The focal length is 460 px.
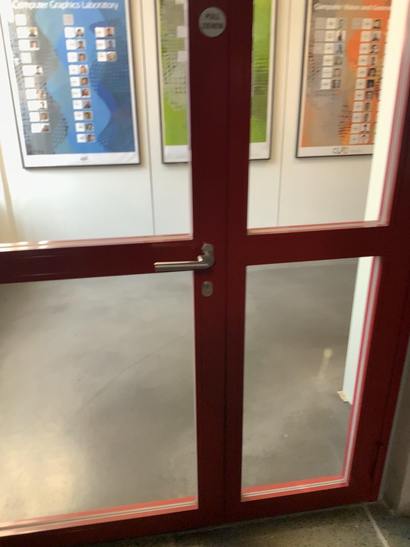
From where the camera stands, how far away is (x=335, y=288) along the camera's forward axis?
11.6 ft

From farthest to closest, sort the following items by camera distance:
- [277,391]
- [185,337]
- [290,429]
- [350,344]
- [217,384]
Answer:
[185,337] → [277,391] → [290,429] → [350,344] → [217,384]

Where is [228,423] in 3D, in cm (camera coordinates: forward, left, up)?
(149, -7, -49)

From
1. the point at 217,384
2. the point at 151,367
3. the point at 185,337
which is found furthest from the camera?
the point at 185,337

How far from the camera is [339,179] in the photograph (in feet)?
13.4

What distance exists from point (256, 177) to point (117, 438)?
104 inches

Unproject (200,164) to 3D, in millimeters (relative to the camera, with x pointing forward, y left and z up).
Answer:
(1158, 13, 272)

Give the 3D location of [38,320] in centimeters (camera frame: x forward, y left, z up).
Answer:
(310, 114, -33)

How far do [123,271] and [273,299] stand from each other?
225 centimetres

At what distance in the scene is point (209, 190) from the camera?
1183mm

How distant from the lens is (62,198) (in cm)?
378

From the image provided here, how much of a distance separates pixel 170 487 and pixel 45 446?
0.63 meters

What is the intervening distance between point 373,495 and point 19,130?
3331 mm

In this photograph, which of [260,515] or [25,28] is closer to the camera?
[260,515]

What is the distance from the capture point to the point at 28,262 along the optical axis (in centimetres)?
118

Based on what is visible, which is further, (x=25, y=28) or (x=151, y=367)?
(x=25, y=28)

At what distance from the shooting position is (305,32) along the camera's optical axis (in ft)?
11.7

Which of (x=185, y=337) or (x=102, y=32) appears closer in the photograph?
(x=185, y=337)

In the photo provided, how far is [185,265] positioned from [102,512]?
39.0 inches

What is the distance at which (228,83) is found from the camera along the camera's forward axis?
109 cm

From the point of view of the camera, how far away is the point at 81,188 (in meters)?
3.77

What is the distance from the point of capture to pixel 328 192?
162 inches

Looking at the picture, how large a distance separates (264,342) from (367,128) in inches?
88.3
